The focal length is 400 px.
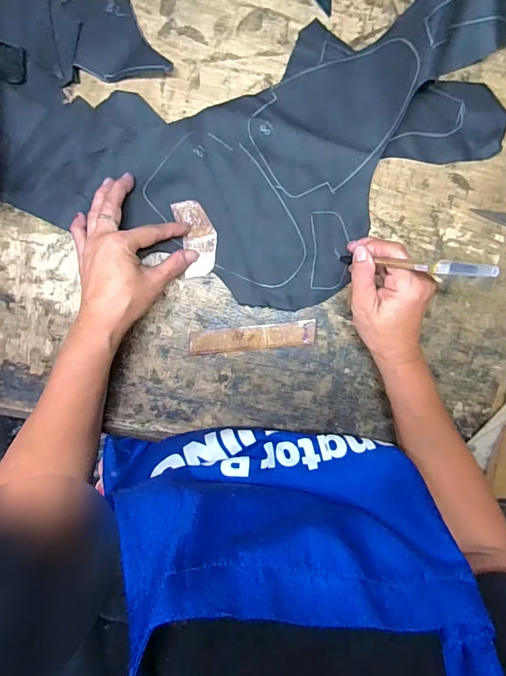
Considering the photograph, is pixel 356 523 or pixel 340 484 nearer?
pixel 356 523

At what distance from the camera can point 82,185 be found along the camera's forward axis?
376 millimetres

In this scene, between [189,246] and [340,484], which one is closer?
[340,484]

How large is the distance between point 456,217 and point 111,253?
331 mm

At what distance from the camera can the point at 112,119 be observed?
0.378 m

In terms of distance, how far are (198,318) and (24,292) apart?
0.565ft

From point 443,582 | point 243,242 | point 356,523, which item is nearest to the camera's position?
point 443,582

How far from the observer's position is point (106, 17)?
1.214ft

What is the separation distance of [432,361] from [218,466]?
24.1cm

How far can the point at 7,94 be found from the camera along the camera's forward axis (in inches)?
14.08

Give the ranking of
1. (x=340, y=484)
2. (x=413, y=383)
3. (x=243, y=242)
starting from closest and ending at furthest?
1. (x=340, y=484)
2. (x=413, y=383)
3. (x=243, y=242)

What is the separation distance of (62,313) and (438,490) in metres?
0.386

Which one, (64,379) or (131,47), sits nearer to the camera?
(64,379)

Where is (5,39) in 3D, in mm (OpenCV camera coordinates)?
(-220, -264, 352)

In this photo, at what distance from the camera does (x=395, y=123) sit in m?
0.362

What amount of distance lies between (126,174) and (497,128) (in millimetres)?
358

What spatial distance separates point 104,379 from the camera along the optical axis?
34.7 centimetres

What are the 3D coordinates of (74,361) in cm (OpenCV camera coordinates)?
(-14.7, 1.9, 32.7)

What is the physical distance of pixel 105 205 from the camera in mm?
354

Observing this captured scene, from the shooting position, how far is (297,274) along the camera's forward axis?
392 mm

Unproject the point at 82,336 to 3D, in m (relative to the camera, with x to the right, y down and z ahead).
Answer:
(-0.141, -0.001, 0.327)

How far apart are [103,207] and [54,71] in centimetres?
14.2

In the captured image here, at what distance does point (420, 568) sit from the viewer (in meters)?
0.240
